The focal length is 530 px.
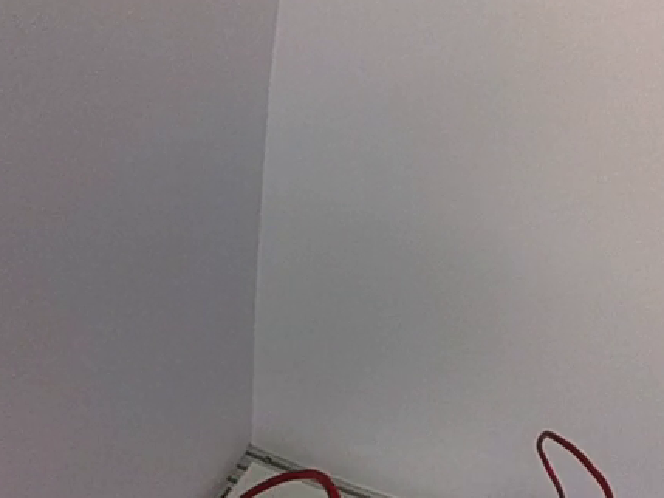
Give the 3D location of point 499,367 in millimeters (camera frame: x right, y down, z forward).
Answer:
(192, 136, 577)

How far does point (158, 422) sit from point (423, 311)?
1.032 ft

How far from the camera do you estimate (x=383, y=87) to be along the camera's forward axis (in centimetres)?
51.6

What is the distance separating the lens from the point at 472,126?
0.496m

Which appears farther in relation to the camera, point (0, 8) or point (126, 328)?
point (126, 328)

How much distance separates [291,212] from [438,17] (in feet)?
0.890

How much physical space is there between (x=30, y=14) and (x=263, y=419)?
0.637 meters

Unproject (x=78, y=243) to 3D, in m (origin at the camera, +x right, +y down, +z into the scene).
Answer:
(-0.181, -0.005, 0.348)

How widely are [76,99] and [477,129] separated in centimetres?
36.1

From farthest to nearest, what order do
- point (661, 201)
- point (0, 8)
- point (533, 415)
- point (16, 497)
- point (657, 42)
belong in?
point (533, 415) > point (661, 201) > point (657, 42) > point (16, 497) > point (0, 8)

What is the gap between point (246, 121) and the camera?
21.07 inches

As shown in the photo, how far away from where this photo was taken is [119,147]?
36.7 centimetres

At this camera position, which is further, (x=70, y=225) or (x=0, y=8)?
(x=70, y=225)

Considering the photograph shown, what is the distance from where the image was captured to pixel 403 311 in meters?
0.599

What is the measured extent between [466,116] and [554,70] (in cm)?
9.9

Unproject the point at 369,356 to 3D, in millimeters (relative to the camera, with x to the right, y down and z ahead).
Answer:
(45, 132, 639)

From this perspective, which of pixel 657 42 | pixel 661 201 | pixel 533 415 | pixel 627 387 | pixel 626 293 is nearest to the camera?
pixel 657 42

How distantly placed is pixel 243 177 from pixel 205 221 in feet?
0.260

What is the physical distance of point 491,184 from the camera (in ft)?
1.673

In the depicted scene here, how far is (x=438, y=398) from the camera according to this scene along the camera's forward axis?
623 millimetres

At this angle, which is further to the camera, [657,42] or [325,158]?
[325,158]

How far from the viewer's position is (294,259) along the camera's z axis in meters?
0.628

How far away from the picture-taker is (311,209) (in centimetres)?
59.6
